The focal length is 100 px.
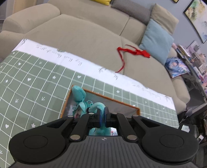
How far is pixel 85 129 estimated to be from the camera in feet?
0.229

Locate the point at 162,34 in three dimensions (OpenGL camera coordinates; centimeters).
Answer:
(66.1, 59.0, -82.8)

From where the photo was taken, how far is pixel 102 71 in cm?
46.6

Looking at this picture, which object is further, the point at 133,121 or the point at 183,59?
the point at 183,59

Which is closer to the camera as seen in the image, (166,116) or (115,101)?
(115,101)

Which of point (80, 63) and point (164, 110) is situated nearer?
point (80, 63)

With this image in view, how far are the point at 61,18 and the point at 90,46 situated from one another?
47.1 centimetres

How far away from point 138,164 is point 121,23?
110.5 centimetres

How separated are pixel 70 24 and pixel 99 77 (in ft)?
1.753

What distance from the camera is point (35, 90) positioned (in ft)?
0.861

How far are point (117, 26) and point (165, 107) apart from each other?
0.889 metres

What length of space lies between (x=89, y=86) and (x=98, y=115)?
28.2 cm

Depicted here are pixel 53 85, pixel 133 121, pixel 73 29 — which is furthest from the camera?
pixel 73 29

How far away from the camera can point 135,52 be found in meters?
0.705

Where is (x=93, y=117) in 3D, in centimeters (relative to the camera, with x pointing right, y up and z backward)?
(-1.1, -3.4, -10.3)

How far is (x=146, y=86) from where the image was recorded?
1.927ft

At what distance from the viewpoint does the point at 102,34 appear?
71.0 centimetres

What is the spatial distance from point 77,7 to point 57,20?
1.027ft

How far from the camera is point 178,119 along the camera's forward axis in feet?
2.768

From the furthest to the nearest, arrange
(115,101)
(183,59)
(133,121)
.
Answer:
(183,59) → (115,101) → (133,121)

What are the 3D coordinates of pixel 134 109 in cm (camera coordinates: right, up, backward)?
(9.0, -6.9, -27.2)

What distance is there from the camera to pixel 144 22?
85.4 centimetres

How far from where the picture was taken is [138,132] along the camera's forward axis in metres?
0.072
